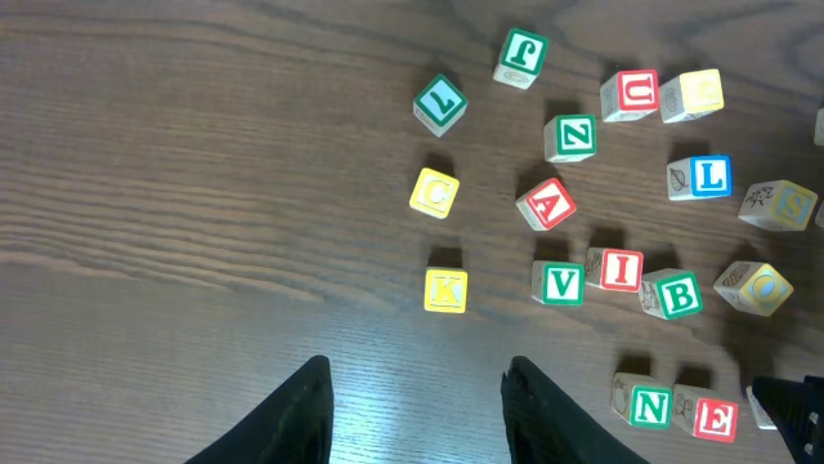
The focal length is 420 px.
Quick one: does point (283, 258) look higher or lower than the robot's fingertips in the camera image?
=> higher
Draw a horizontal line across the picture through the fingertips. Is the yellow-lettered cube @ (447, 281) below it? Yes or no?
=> no
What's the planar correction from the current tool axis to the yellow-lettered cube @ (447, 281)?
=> right 2.4 centimetres, then down 9.5 centimetres
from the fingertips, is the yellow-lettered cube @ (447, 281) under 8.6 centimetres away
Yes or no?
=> no
